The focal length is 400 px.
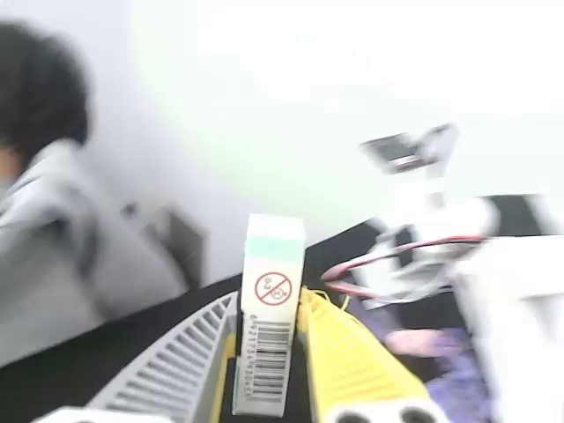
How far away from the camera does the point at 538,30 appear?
467 mm

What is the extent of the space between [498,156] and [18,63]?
0.702 m

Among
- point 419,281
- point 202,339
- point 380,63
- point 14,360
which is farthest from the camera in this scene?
point 380,63

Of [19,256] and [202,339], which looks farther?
[19,256]

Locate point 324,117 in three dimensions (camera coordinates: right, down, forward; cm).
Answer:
(10.0, -17.2, 76.8)

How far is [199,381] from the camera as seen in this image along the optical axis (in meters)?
0.098

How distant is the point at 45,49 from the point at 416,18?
21.99 inches

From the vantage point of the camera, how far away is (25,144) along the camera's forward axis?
1.969ft

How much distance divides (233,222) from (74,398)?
76.4 centimetres

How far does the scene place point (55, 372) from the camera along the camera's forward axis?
428 mm

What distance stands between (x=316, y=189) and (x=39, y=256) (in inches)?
20.82

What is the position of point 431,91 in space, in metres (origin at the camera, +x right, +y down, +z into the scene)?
(0.234, -0.171, 0.593)

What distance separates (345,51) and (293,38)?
0.433ft

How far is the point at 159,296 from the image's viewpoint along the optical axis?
0.592m

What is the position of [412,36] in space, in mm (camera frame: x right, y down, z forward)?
(206, -251, 591)

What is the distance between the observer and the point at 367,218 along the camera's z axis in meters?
0.753

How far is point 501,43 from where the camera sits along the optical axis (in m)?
0.502

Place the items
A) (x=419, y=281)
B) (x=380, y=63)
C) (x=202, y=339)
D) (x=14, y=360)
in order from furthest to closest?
(x=380, y=63)
(x=14, y=360)
(x=419, y=281)
(x=202, y=339)

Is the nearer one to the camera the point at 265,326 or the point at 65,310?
the point at 265,326

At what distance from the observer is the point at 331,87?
0.734 meters

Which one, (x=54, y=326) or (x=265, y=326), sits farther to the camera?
(x=54, y=326)

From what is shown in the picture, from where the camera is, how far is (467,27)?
0.528 metres

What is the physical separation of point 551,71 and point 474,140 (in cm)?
12.3
